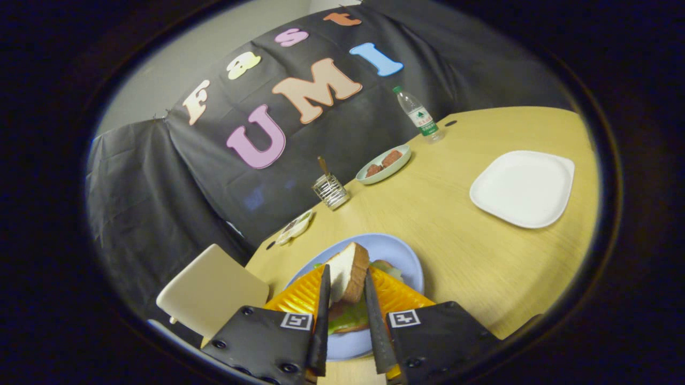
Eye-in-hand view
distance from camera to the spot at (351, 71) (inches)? About 26.0 in from the camera.
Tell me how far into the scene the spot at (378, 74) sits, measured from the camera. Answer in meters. Approximately 0.666 m.
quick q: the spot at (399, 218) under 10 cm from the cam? Nope
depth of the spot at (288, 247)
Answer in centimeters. 48.9 cm, roughly.
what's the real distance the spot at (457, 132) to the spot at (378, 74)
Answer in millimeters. Estimated: 571 mm.
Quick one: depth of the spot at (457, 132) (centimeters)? The spot at (457, 132) sits about 44.8 cm away.
